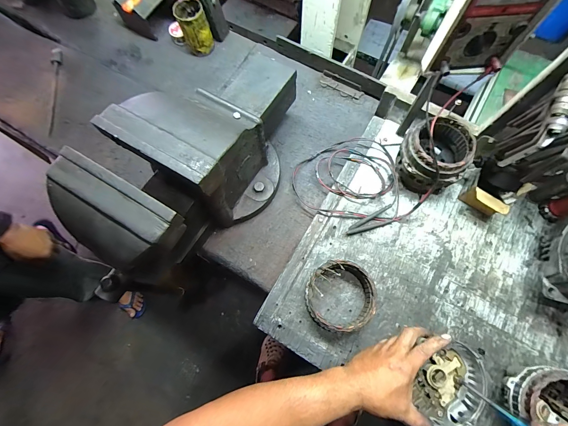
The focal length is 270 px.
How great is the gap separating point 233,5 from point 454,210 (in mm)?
1083

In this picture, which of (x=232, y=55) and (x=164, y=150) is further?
(x=232, y=55)

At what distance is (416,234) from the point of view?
591 mm

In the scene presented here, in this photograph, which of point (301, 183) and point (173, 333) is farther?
point (173, 333)

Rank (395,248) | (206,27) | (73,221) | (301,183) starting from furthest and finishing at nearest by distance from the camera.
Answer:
(206,27), (301,183), (395,248), (73,221)

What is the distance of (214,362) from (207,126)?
117.4 cm

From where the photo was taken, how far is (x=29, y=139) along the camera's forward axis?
70.5 centimetres

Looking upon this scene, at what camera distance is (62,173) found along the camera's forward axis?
0.373m

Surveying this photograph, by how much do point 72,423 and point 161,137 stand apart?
1447 mm

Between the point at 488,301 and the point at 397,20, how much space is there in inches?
27.60

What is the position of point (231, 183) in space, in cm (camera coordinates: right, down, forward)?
(-9.9, -5.6, 52.2)

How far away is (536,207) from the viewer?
1.975 feet

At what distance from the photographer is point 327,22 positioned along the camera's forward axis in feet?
2.507

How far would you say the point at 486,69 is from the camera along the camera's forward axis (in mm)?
417

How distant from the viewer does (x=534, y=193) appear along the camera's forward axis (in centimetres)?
59.4

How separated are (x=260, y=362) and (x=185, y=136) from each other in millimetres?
1134

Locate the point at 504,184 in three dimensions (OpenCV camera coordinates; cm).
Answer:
(43.4, -5.6, 52.9)

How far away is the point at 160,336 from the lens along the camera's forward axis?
1.276 metres

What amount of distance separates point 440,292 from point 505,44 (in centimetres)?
43.9

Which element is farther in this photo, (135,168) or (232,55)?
(232,55)

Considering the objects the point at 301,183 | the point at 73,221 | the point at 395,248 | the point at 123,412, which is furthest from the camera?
the point at 123,412

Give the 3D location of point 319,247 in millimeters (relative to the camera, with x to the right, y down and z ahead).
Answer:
(77, 74, 588)

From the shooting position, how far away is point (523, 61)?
0.878m
